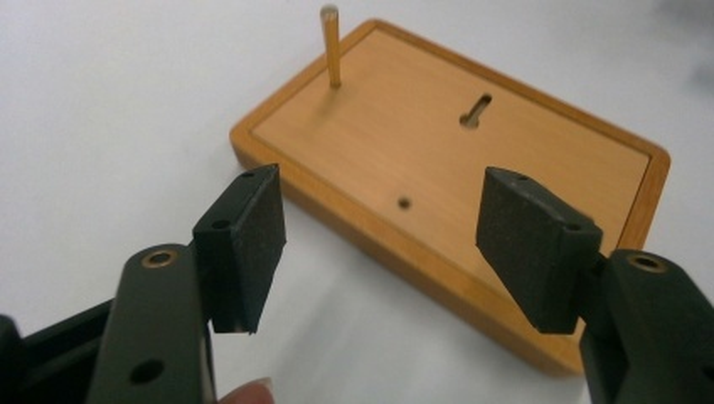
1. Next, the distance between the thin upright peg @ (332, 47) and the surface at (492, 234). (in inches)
4.5 inches
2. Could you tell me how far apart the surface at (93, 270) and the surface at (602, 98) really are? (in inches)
10.9 inches
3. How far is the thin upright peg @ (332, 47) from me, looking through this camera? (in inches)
6.6 inches
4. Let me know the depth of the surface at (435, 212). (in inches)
5.8 inches
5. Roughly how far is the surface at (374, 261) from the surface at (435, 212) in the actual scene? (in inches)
1.3 inches
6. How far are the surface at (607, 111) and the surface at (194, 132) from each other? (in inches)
9.2 inches
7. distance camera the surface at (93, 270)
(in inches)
6.0 inches
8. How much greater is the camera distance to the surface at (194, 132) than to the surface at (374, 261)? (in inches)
1.5 inches
